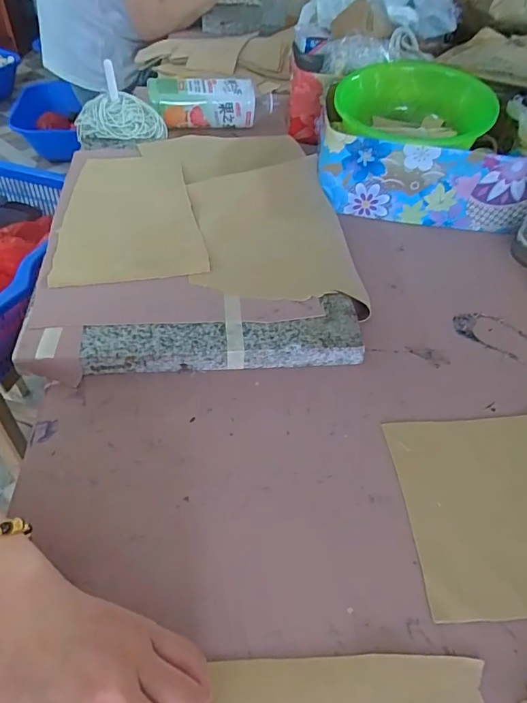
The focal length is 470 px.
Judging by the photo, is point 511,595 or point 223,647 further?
point 511,595

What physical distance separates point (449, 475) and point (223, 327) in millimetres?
223

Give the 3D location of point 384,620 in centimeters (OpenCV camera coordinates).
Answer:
(7.6, 16.9, 29.3)

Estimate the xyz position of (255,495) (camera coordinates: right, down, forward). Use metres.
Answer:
(-0.006, 0.106, 0.344)

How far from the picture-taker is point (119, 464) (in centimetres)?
35.2

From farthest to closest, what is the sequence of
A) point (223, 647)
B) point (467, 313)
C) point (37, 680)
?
1. point (467, 313)
2. point (223, 647)
3. point (37, 680)

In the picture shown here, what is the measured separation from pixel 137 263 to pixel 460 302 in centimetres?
34.2

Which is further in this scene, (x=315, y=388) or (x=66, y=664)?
(x=315, y=388)

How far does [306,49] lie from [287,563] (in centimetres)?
72.6

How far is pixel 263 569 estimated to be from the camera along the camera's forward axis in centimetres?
31.3

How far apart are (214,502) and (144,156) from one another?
47.5 cm

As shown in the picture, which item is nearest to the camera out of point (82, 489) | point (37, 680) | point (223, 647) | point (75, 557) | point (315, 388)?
point (37, 680)

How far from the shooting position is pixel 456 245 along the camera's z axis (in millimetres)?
576

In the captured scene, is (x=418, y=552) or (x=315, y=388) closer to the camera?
(x=418, y=552)

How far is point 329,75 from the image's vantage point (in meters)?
0.665

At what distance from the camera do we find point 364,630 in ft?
0.948

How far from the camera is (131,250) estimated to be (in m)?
0.482

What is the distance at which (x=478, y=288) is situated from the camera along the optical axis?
0.516 metres

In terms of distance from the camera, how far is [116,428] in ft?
1.222

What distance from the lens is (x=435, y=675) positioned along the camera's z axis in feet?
0.900

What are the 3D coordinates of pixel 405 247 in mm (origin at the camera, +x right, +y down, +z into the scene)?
(172, -126, 565)

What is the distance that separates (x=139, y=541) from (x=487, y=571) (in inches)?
9.36

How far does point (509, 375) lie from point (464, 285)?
130 millimetres
